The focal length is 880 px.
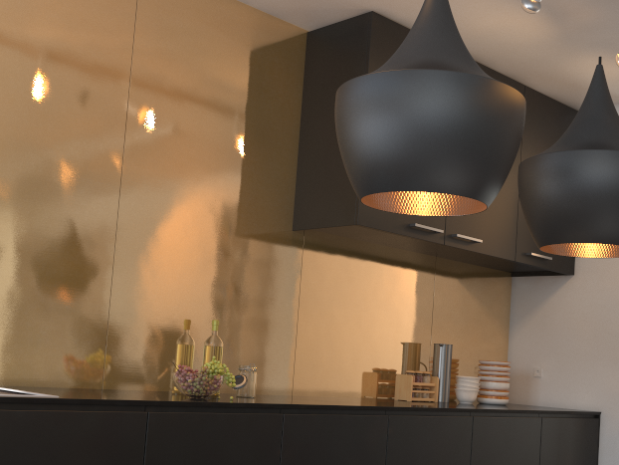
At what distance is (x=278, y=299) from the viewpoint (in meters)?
4.45

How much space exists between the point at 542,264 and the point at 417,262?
2.53 ft

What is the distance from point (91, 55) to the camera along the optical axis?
12.7ft

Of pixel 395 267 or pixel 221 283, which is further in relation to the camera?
pixel 395 267

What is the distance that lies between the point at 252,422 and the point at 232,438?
11cm

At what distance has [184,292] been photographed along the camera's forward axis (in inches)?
161

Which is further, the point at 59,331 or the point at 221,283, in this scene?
the point at 221,283

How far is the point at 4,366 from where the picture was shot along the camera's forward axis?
3502 millimetres

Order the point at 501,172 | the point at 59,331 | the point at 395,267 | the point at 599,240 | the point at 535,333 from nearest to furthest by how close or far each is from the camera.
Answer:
1. the point at 501,172
2. the point at 599,240
3. the point at 59,331
4. the point at 395,267
5. the point at 535,333

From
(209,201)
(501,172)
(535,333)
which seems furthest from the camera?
(535,333)

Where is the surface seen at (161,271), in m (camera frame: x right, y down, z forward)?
(-0.66, 0.18, 4.01)

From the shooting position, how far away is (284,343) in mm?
4463

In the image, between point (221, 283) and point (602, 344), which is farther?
point (602, 344)

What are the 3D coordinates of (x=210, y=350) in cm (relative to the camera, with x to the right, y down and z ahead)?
(-45, 54, 399)

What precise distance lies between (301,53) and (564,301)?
2.30 meters

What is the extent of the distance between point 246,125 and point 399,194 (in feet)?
7.97

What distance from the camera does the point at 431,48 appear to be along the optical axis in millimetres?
1845

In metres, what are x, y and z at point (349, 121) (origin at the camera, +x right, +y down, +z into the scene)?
(0.08, -0.22, 1.82)

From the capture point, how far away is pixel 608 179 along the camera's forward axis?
2.18 m

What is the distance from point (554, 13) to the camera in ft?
13.8

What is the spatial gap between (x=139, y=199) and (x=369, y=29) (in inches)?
54.8

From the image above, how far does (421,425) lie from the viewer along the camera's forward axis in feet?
13.4

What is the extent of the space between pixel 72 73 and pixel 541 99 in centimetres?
284
